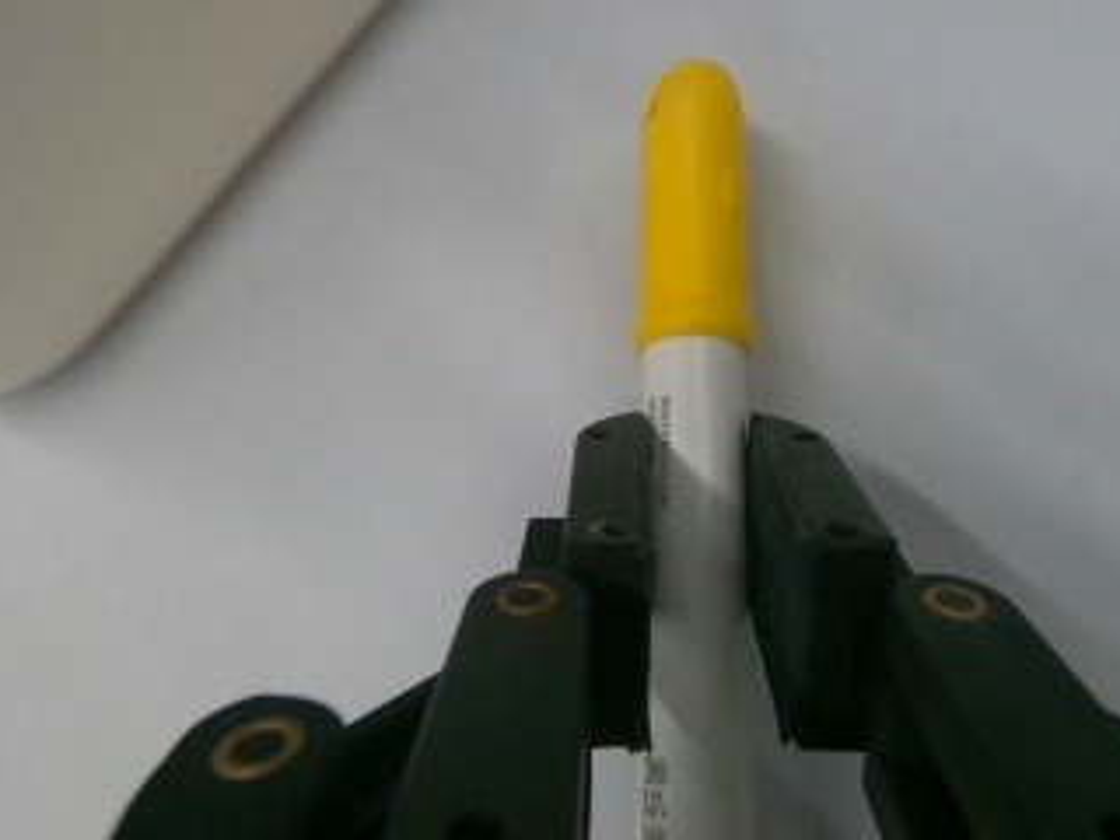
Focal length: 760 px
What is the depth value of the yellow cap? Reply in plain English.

The range from the camera to the yellow cap is 96 mm.

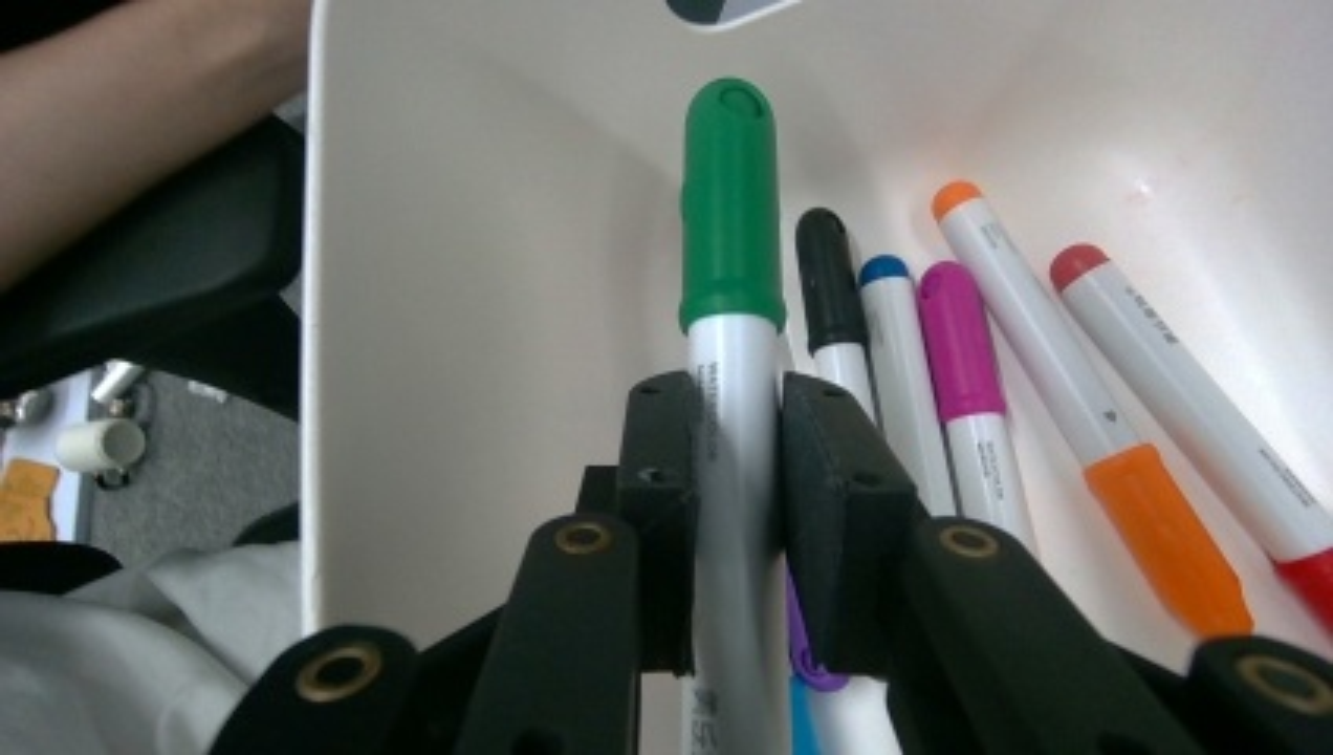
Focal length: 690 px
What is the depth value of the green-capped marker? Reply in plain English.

The range from the camera to the green-capped marker is 105 mm.

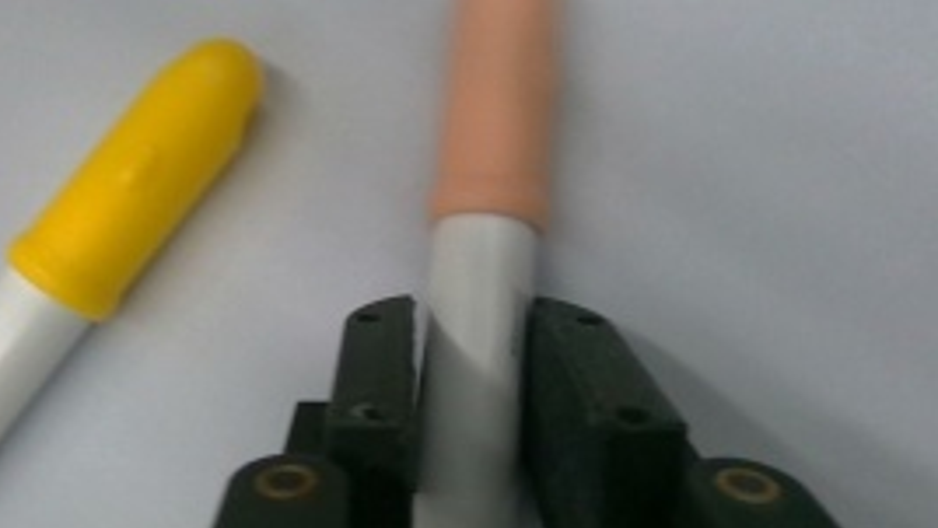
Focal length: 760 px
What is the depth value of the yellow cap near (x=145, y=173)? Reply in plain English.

The range from the camera to the yellow cap near (x=145, y=173) is 112 mm.

